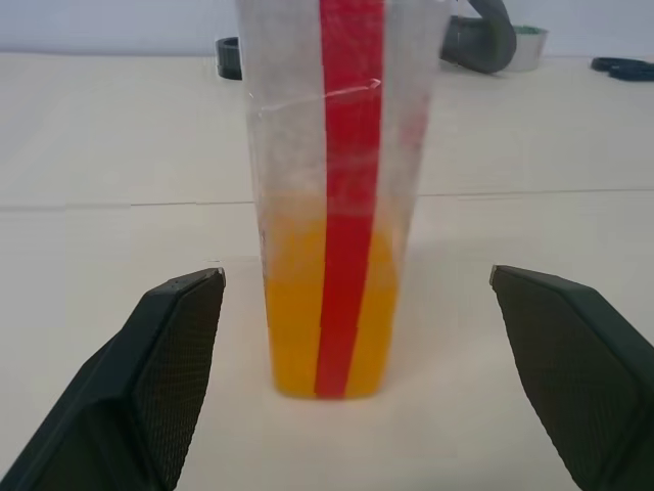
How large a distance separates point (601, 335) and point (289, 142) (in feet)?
0.251

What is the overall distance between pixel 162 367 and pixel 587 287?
0.254ft

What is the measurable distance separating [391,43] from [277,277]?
0.229 feet

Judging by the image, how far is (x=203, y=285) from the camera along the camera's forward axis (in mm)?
89

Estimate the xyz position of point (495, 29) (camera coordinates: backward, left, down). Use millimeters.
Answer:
(-487, -200, -263)

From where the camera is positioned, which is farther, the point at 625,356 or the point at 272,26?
the point at 272,26

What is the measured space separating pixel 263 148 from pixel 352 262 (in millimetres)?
41

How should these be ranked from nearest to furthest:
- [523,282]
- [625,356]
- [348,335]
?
1. [625,356]
2. [523,282]
3. [348,335]

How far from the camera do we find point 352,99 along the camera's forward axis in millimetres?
96

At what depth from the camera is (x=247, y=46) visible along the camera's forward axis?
9.2cm

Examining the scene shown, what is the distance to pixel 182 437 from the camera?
2.85 inches

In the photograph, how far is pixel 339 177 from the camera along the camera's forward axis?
106 millimetres

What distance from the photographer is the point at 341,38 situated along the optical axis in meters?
0.090

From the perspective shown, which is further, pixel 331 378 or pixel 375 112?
pixel 331 378

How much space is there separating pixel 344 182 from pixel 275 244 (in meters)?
0.027

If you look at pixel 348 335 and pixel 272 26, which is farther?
pixel 348 335

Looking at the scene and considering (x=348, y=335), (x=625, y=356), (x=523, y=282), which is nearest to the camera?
(x=625, y=356)

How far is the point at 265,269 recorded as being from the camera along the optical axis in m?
0.123

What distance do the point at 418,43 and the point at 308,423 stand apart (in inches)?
5.01

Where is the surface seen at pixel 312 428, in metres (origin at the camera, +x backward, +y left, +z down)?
(-0.146, 0.006, 0.066)

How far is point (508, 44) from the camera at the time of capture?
503mm

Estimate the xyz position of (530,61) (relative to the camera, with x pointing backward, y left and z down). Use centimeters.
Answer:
(-57.0, -28.5, -26.2)

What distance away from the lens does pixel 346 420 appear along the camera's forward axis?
0.490ft
